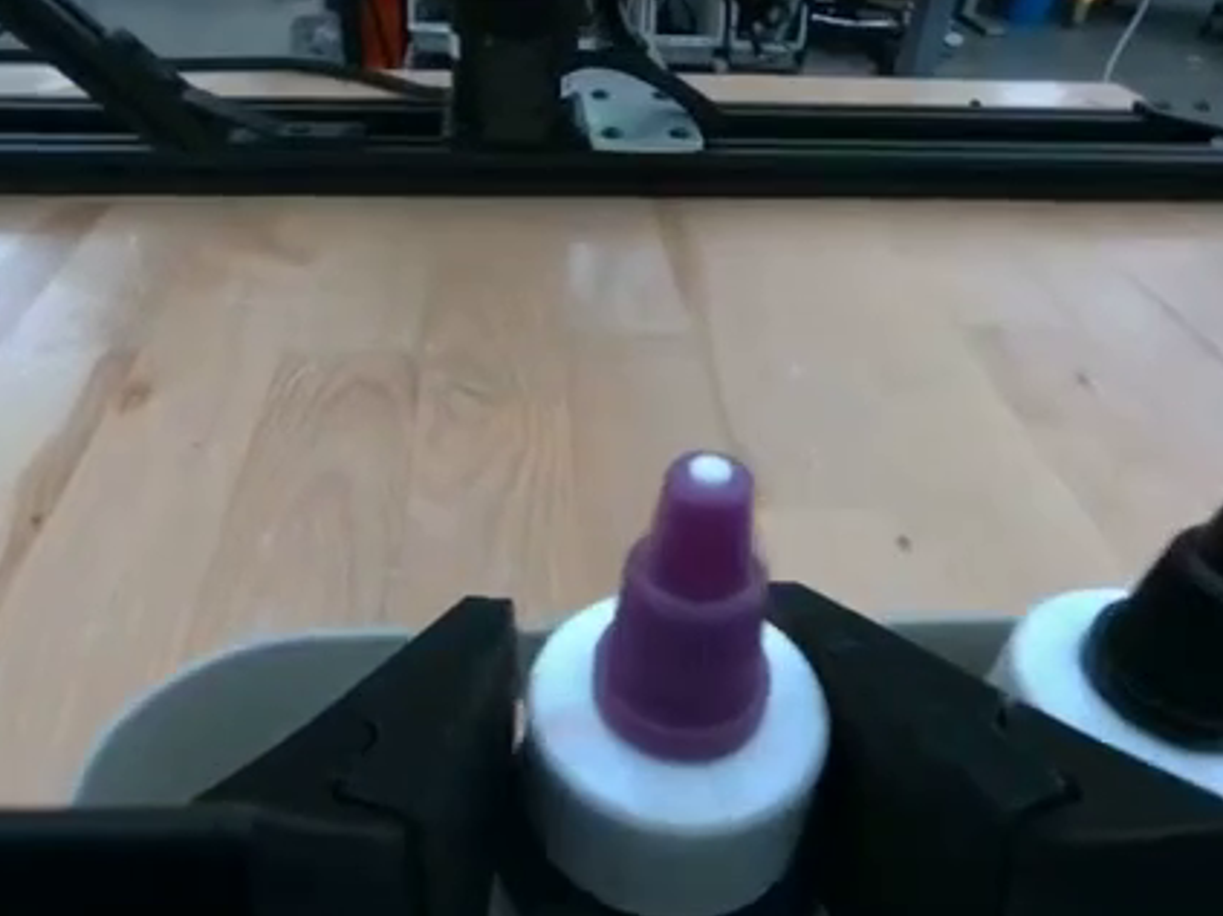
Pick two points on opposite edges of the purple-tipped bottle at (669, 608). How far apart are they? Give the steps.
Real span ~ 1.2 cm
Endpoints: (617, 608), (764, 608)
Span in pixels = 764 - 617 = 147 px
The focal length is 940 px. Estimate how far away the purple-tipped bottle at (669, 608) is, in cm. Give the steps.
Depth = focal length * real span / span in pixels = 940 * 1.2 / 147 = 7.7 cm
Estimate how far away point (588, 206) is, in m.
0.41
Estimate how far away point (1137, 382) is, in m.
0.31
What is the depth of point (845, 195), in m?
0.42
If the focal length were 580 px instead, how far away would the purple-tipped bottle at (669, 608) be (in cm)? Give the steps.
Depth = focal length * real span / span in pixels = 580 * 1.2 / 147 = 4.7 cm
